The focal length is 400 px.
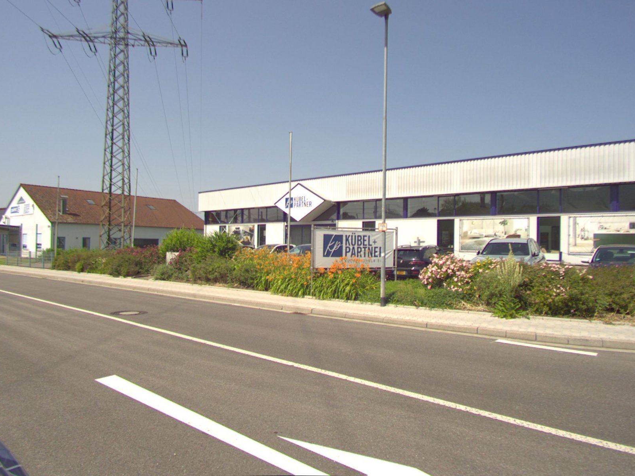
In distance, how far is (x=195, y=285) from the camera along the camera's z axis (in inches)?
610

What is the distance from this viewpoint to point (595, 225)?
2258 cm

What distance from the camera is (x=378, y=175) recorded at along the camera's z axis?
3021 cm

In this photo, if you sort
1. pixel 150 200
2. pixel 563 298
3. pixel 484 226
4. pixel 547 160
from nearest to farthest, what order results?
1. pixel 563 298
2. pixel 547 160
3. pixel 484 226
4. pixel 150 200

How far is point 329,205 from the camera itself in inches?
1301

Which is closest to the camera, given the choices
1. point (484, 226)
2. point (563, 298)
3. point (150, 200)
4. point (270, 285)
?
point (563, 298)

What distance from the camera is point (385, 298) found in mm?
10665

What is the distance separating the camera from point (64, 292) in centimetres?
1324

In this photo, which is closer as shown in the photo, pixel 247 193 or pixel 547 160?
pixel 547 160

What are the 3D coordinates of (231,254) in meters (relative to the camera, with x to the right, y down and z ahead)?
(-3.79, 0.68, 17.22)

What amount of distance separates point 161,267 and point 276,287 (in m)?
7.21

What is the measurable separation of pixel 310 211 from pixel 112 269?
17011 mm

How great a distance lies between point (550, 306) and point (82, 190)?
187ft

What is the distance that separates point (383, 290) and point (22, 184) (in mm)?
52054

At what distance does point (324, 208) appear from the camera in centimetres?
3336

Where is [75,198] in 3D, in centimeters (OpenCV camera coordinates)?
(-3064, -489, 4838)

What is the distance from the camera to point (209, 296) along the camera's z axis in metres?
12.7

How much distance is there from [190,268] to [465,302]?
1179 centimetres

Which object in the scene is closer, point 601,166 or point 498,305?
point 498,305

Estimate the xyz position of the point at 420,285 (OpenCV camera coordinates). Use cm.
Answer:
(306, 138, 1201)

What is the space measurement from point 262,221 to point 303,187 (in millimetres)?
10583

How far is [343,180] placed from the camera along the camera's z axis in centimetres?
3214

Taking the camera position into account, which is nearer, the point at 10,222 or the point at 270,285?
the point at 270,285
